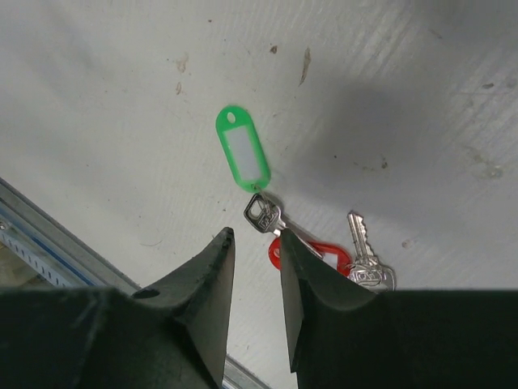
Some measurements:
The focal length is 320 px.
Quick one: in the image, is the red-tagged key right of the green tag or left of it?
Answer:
Right
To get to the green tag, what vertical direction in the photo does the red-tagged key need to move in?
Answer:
Up
